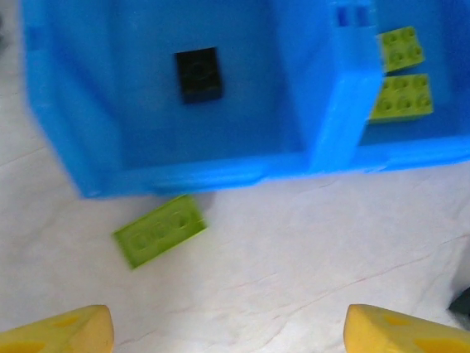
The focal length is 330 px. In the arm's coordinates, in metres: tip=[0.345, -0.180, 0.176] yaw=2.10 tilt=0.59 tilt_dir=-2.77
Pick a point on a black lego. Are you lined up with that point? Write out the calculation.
Black lego: pixel (198, 74)
Spot straight below the gripper: (204, 272)
Offset right in the image ~ -0.006 m
Offset up in the image ~ 0.142 m
Image right, in the arm's axes = (cos(yaw), sin(yaw)) = (cos(2.10), sin(2.10)) = (-0.505, 0.863)
Image up, in the arm's axes = (-sin(yaw), cos(yaw)) = (-0.863, -0.505)
Move = offset right * image right + offset up * image up = -0.006 * (-0.505, 0.863) + 0.142 * (-0.863, -0.505) = (-0.120, -0.077) m
New position = tip + move = (0.345, -0.180) + (-0.120, -0.077) = (0.225, -0.257) m
Distance to move = sqrt((-0.120)**2 + (-0.077)**2) = 0.143 m
Lined up (within 0.02 m)? 0.143 >= 0.02, so no
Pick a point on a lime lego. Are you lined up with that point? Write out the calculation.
Lime lego: pixel (160, 230)
Spot straight below the gripper: (204, 272)
Offset right in the image ~ -0.033 m
Offset up in the image ~ 0.031 m
Image right, in the arm's axes = (cos(yaw), sin(yaw)) = (cos(2.10), sin(2.10)) = (-0.505, 0.863)
Image up, in the arm's axes = (-sin(yaw), cos(yaw)) = (-0.863, -0.505)
Move = offset right * image right + offset up * image up = -0.033 * (-0.505, 0.863) + 0.031 * (-0.863, -0.505) = (-0.010, -0.044) m
New position = tip + move = (0.345, -0.180) + (-0.010, -0.044) = (0.335, -0.224) m
Distance to move = sqrt((-0.010)**2 + (-0.044)**2) = 0.045 m
Lined up (within 0.02 m)? 0.045 >= 0.02, so no
